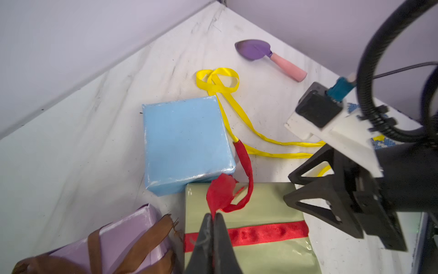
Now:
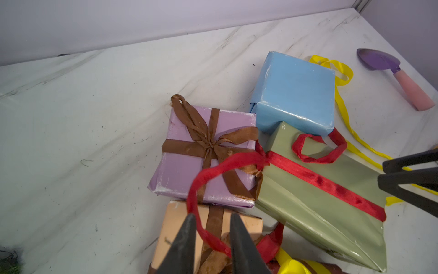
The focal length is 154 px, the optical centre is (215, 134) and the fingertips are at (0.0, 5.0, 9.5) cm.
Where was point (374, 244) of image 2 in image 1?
[309, 267]
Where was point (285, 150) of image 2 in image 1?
[199, 220]
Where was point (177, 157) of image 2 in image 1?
out of view
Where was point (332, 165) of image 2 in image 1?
[249, 205]
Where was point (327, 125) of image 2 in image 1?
[228, 168]
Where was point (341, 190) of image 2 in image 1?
[265, 229]
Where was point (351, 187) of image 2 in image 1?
[272, 218]
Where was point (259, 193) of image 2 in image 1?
out of view
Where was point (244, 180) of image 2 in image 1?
out of view
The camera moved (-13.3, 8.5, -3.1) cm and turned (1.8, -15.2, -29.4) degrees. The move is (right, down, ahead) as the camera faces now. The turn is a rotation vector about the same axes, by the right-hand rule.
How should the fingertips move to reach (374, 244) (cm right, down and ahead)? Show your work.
Match in image 1: (309, 267)
Lens distortion: small
Corrected for the turn = (309, 267) rotated by (-1.8, 15.2, 29.4) degrees = (276, 344)
Parallax in y = 344 - 244 = 100 px
Pixels from centre = 344 - 134 = 210 px
Depth = (focal length · move down - pixels from centre · move ahead) / parallax = (154 · 8.5 - 210 · (-3.1)) / 100 = (1309 - (-651)) / 100 = 1960 / 100 = 19.6 cm
Right of the camera ≈ 20.3 cm
Down from the camera ≈ 13.1 cm
From the fingertips = (right, down, depth) - fingertips = (20.3, 13.1, 19.6) - (0.0, 5.0, 9.5) = (20.3, 8.1, 10.1) cm
Between the fingers? no
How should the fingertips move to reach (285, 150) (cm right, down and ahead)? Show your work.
Match in image 1: (199, 220)
Lens distortion: small
Corrected for the turn = (199, 220) rotated by (-1.8, 15.2, 29.4) degrees = (197, 215)
Parallax in x = 197 - 285 = -88 px
Pixels from centre = 197 - 215 = -18 px
Depth = (focal length · move right - pixels from centre · move ahead) / parallax = (154 · (-13.3) - (-18) · (-3.1)) / (-88) = (-2048.2 - 55.8) / (-88) = -2104 / (-88) = 23.9 cm
Right of the camera ≈ 10.9 cm
Down from the camera ≈ 2.2 cm
From the fingertips = (right, down, depth) - fingertips = (10.9, 2.2, 23.9) - (0.0, 5.0, 9.5) = (10.9, -2.8, 14.4) cm
Between the fingers? no
